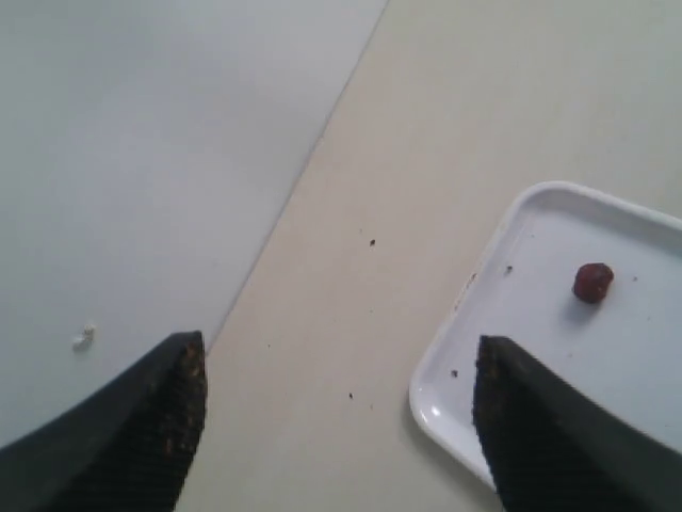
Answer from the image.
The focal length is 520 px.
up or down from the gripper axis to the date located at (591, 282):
Down
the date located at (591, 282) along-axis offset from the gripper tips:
18.3 centimetres
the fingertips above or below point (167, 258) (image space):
Below
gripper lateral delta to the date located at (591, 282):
Right: 14.9 centimetres
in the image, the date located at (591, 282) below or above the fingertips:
Above
